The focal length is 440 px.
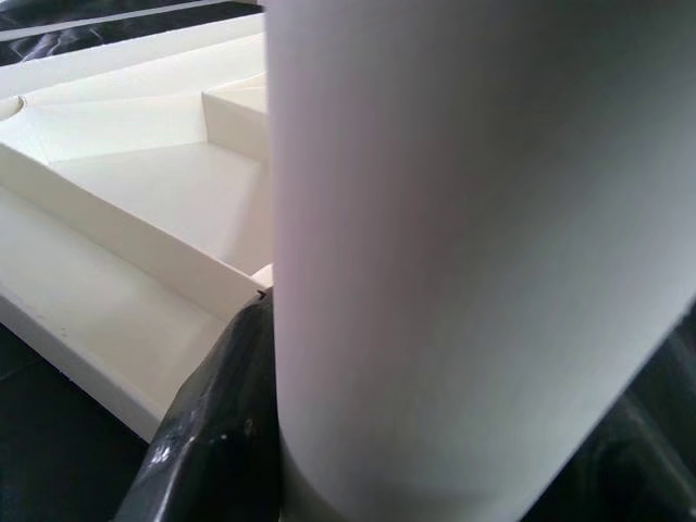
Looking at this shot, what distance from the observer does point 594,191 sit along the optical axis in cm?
4.5

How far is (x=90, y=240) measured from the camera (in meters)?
0.21

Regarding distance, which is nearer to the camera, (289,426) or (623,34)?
(623,34)

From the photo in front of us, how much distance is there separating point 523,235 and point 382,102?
21 mm

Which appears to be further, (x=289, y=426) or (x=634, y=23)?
(x=289, y=426)

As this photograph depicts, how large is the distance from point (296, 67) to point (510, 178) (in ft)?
0.09

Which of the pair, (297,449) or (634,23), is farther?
(297,449)

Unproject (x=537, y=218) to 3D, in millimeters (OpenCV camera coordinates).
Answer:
(20, -4, 46)

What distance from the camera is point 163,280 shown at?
19.2 cm

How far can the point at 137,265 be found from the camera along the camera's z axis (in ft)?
0.65

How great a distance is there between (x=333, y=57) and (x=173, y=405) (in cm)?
5.2

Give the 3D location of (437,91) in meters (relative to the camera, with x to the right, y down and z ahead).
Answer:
(0.009, -0.016, 0.043)

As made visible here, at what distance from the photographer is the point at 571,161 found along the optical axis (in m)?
0.04

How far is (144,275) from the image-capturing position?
0.20 metres

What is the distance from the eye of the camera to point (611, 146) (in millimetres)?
43

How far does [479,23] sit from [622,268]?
3.1cm

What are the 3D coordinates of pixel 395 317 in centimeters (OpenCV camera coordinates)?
(0.6, 0.8, 5.4)

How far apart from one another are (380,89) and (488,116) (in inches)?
0.45

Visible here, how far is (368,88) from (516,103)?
15 millimetres

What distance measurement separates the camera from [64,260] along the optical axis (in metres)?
0.20

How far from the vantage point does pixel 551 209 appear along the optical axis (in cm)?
4.6
